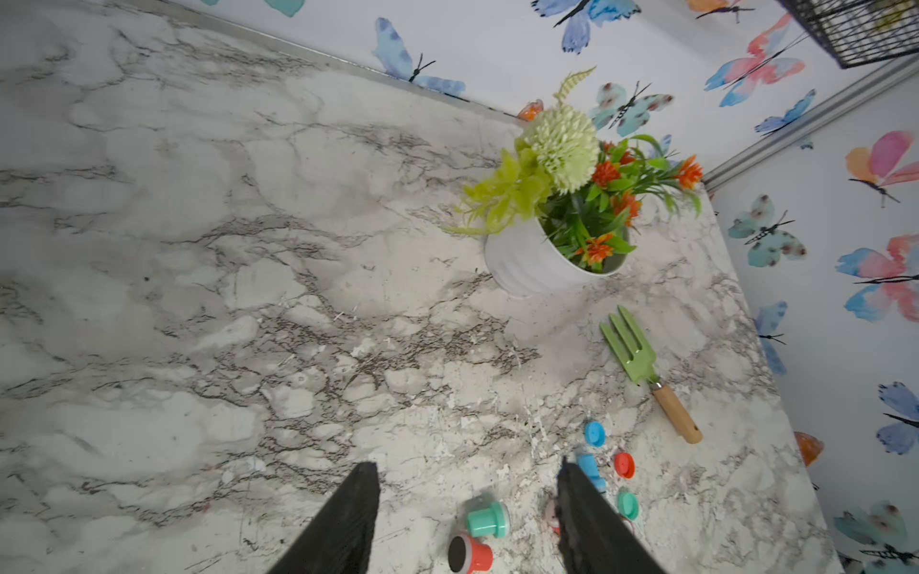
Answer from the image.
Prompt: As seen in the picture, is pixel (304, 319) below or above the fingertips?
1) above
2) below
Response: 1)

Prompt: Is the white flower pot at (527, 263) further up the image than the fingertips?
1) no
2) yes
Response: 2)

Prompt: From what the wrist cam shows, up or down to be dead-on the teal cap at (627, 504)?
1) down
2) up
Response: 1)

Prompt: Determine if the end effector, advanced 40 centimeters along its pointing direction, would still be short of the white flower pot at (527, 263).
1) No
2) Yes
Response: 1)

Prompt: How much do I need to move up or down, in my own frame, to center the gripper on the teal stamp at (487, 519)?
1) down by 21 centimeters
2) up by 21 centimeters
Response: 1)

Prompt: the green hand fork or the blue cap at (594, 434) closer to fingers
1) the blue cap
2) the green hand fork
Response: 1)

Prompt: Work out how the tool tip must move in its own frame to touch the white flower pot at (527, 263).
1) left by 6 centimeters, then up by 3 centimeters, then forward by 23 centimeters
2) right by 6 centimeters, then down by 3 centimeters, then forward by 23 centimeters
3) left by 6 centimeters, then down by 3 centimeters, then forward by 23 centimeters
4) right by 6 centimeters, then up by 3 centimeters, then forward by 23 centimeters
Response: 2)

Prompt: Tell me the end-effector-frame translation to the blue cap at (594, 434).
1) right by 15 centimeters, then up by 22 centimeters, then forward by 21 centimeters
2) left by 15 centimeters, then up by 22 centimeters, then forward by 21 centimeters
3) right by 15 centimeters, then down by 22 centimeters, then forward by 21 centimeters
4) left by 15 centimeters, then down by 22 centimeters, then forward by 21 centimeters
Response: 3)

